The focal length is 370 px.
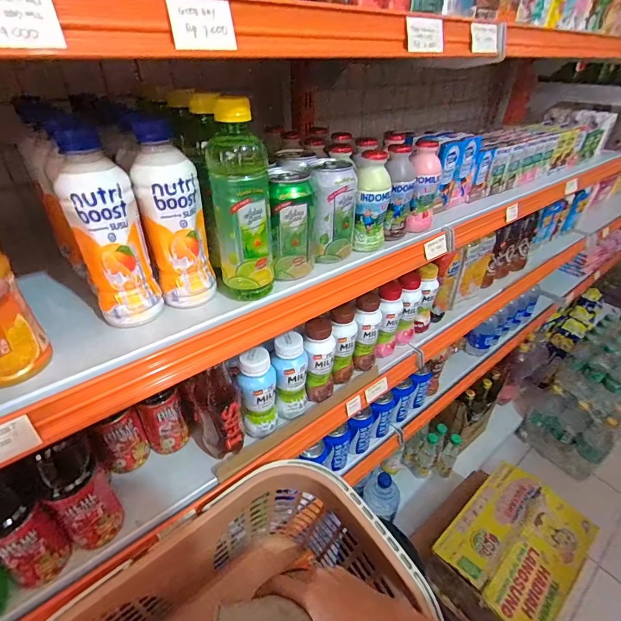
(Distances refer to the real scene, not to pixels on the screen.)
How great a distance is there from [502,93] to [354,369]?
35.98 inches

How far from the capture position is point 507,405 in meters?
1.371

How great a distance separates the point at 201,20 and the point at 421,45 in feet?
0.722

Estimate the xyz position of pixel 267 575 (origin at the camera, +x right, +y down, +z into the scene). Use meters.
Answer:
(-0.074, 0.459, 0.634)

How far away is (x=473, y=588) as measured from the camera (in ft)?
2.397

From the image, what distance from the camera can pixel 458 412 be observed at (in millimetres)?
1134

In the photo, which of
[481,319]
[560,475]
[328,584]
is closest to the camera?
[328,584]

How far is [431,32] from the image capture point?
0.351 meters

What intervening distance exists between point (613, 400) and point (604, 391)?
0.043m

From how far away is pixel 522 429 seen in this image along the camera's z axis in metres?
1.390

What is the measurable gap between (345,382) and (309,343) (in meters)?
0.135

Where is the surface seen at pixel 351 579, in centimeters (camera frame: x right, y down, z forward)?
(4.5, 29.5, 40.1)

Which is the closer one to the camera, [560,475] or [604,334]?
[604,334]

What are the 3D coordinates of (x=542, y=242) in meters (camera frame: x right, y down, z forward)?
(0.684, -0.200, 1.079)

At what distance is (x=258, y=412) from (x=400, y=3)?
510 mm

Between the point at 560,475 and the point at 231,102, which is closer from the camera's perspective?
the point at 231,102

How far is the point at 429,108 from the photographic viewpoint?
1019 millimetres

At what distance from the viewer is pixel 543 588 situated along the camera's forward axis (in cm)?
74.0

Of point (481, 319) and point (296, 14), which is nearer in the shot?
point (296, 14)

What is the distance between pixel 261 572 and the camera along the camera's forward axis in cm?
63.8

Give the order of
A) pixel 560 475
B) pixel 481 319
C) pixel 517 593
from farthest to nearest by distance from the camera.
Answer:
pixel 560 475, pixel 481 319, pixel 517 593

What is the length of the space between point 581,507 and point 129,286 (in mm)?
1606

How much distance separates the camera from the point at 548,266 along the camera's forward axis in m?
1.089
